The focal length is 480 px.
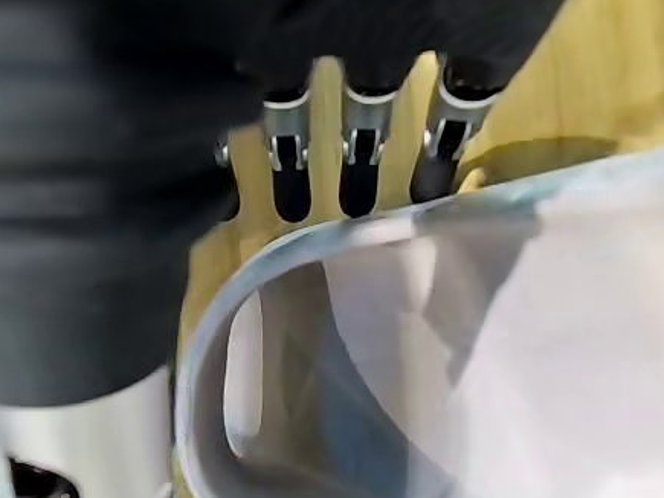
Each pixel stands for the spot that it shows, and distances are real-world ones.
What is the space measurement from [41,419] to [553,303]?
0.467 feet

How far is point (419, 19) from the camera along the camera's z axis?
0.238 feet

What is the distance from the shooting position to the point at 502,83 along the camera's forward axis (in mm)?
100

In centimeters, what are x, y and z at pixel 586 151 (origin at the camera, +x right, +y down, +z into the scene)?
(6.7, -2.5, 14.4)

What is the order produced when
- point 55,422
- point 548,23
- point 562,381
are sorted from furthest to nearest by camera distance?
point 562,381 → point 548,23 → point 55,422

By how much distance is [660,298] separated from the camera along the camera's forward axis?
15.0 cm

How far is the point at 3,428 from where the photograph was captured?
58mm

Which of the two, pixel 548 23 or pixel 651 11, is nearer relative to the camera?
pixel 548 23

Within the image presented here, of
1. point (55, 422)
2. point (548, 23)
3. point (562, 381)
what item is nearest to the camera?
point (55, 422)

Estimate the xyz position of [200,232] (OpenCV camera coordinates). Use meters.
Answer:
(-0.017, -0.002, 0.061)

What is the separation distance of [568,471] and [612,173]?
87 mm

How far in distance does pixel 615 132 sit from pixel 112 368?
136 millimetres

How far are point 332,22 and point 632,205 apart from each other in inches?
4.67

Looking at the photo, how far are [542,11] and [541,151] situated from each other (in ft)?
0.25

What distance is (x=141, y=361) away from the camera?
0.194 ft

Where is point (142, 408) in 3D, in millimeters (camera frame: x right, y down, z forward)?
(-26, 22, 62)

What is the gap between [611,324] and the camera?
15.2 centimetres

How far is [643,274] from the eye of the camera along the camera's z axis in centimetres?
15.0

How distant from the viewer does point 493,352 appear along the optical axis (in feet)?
0.52

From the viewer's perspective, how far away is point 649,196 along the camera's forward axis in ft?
0.48

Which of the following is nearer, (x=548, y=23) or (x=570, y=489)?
(x=548, y=23)

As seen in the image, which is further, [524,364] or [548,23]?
[524,364]

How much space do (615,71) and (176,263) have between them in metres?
0.13
